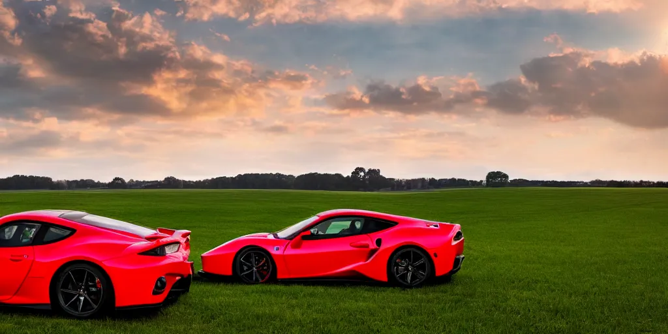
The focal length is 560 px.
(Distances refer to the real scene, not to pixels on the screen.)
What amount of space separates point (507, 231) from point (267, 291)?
19.9m

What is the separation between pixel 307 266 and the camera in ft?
35.3

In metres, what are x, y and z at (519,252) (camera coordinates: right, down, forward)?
(5.91, 2.73, 17.70)

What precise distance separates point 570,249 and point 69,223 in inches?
636

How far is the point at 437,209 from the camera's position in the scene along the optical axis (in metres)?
50.9

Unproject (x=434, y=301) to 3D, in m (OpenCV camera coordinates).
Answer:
(1.66, 2.22, 9.14)

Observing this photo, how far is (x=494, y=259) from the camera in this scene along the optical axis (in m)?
15.7

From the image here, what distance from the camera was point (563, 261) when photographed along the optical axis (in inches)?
605

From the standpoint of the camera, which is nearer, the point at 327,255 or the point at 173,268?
the point at 173,268

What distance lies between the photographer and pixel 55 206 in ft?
178

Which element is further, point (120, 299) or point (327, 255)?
point (327, 255)

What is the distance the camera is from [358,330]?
288 inches

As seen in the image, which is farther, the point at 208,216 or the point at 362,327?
the point at 208,216

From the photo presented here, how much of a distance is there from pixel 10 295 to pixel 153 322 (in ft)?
7.31

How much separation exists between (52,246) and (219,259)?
12.0 feet

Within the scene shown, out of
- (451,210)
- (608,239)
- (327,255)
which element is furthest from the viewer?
(451,210)

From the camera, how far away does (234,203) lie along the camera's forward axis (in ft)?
188

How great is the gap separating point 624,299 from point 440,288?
316 cm

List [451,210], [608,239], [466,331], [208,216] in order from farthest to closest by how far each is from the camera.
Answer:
[451,210] → [208,216] → [608,239] → [466,331]

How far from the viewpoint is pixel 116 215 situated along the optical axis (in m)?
41.9

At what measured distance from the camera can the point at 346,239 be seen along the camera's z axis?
1086 centimetres

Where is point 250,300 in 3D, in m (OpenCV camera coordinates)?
(-1.38, 2.19, 9.12)

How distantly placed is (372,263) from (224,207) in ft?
133
